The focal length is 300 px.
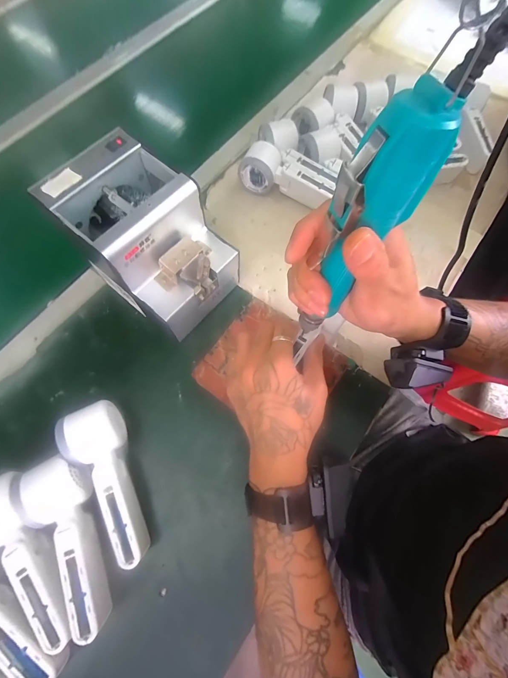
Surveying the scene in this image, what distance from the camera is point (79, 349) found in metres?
0.39

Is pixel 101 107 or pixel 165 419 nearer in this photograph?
pixel 165 419

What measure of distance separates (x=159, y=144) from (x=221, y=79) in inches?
19.26

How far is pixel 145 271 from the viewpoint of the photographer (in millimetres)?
336

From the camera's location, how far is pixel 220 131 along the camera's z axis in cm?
174.1

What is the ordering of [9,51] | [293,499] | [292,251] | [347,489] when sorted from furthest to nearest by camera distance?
1. [9,51]
2. [347,489]
3. [293,499]
4. [292,251]

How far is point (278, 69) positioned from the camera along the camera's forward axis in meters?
1.38

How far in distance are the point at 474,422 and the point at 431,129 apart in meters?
1.08

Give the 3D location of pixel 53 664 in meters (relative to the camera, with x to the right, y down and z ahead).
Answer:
(-0.176, 0.286, 0.255)

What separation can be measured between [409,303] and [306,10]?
144.9 centimetres

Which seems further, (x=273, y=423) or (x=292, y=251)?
(x=273, y=423)

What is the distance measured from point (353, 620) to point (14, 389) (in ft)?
1.73

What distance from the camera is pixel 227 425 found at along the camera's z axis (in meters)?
0.37

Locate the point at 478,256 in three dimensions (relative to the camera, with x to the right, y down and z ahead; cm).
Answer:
(41.7, -15.2, 55.3)

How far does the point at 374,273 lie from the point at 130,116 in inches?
73.46

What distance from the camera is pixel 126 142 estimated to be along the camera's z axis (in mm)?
319

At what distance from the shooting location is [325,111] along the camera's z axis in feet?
1.58

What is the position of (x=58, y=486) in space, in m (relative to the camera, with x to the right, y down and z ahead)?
(-0.193, 0.146, 0.289)

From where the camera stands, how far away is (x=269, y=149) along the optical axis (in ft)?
1.48

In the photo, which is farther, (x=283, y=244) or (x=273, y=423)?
(x=283, y=244)

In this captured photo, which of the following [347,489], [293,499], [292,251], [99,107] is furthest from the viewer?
[99,107]

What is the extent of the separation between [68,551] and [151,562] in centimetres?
8.3

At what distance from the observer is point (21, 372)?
1.203 ft
